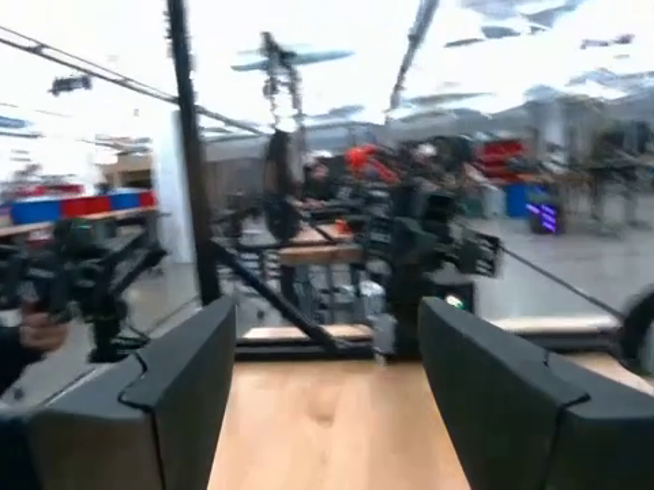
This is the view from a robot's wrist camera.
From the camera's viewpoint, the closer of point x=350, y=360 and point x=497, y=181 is point x=350, y=360.
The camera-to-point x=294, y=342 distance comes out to 0.847 metres.
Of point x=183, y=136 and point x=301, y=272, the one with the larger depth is point x=301, y=272.
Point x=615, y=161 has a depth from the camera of 5.716 metres.
